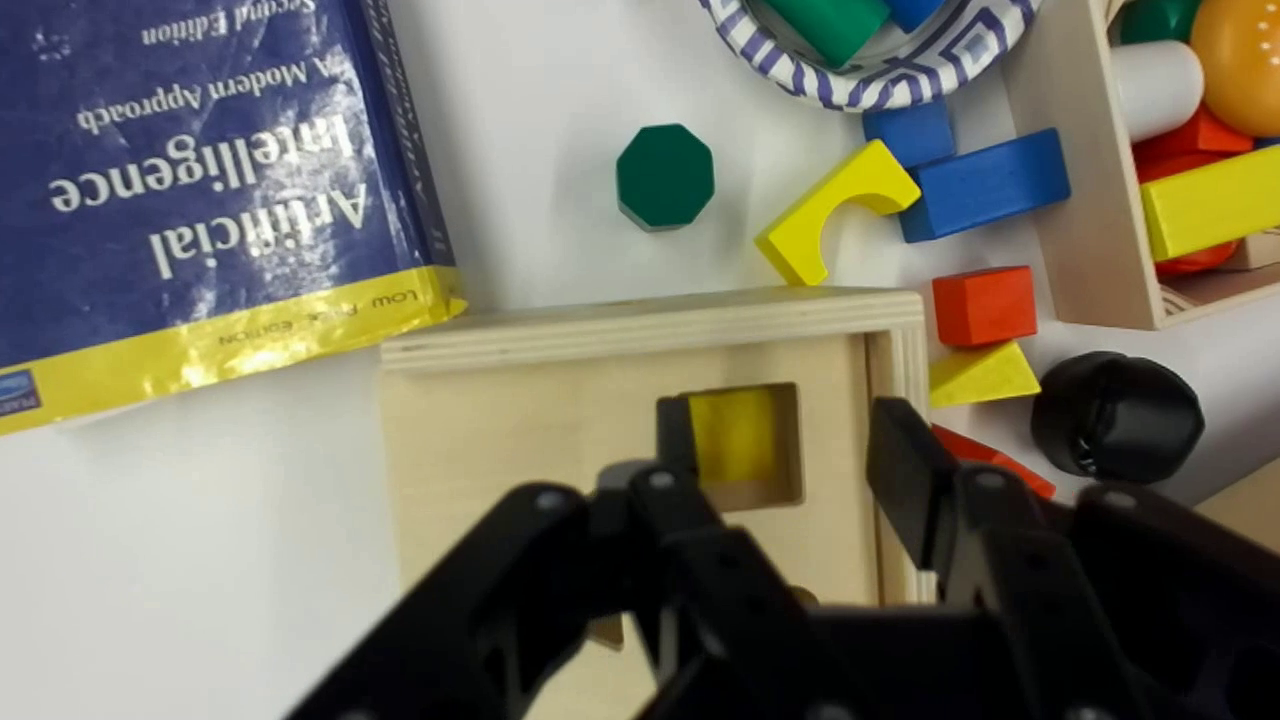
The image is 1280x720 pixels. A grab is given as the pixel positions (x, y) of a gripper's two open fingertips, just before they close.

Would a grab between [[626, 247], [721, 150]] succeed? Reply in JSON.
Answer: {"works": true}

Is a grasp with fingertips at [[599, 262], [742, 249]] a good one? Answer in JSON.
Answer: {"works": false, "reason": "slips"}

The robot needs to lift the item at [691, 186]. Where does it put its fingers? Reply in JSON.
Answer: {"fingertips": [[598, 153], [723, 220]]}

